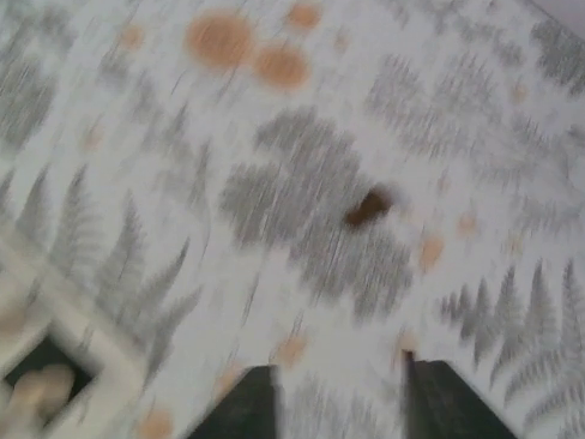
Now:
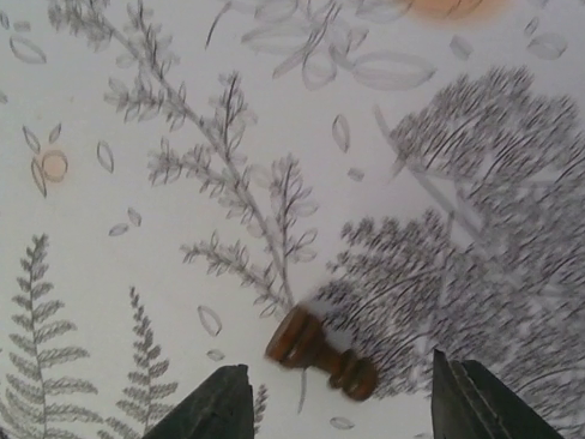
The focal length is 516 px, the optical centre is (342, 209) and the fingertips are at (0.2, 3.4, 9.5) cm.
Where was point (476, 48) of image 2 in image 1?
[294, 96]
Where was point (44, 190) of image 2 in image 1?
[87, 147]
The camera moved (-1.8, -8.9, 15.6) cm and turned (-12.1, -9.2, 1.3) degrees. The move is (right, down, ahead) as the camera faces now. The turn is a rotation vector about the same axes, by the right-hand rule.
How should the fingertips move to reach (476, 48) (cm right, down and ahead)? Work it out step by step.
Match in image 1: (294, 96)
Lens distortion: small
Without the rotation = (294, 96) rotated by (12.1, 9.2, -1.3) degrees = (373, -25)
Parallax in x = 373 - 476 = -103 px
Pixels from centre = 373 - 342 = 31 px
Depth = (focal length × move right - pixels from centre × move ahead) / parallax = (516 × (-1.8) - 31 × 15.6) / (-103) = (-928.8 - 483.6) / (-103) = -1412.4 / (-103) = 13.7 cm
Right of the camera = (x - centre x) × depth / focal length = (476 - 342) × 13.7 / 516 = 3.6 cm
Down from the camera = (y - centre y) × depth / focal length = (48 - 209) × 13.7 / 516 = -4.3 cm
Offset = (right, down, depth) - fingertips = (3.6, -4.3, 13.7) - (0.2, 3.4, 9.5) = (3.4, -7.7, 4.2) cm
Between the fingers? no
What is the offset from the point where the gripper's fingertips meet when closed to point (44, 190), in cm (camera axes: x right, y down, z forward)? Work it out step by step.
Match in image 1: (87, 147)
Lens distortion: small
Without the rotation = (87, 147) rotated by (12.1, 9.2, -1.3) degrees = (172, 44)
Parallax in y = 44 - 190 = -146 px
Pixels from centre = 44 - 209 = -165 px
Depth = (focal length × move down - pixels from centre × move ahead) / parallax = (516 × (-8.9) - (-165) × 15.6) / (-146) = (-4592.4 - (-2574)) / (-146) = -2018.4 / (-146) = 13.8 cm
Right of the camera = (x - centre x) × depth / focal length = (44 - 342) × 13.8 / 516 = -8.0 cm
Down from the camera = (y - centre y) × depth / focal length = (190 - 209) × 13.8 / 516 = -0.5 cm
Offset = (right, down, depth) - fingertips = (-8.0, -0.5, 13.8) - (0.2, 3.4, 9.5) = (-8.2, -3.9, 4.3) cm
Between the fingers? no
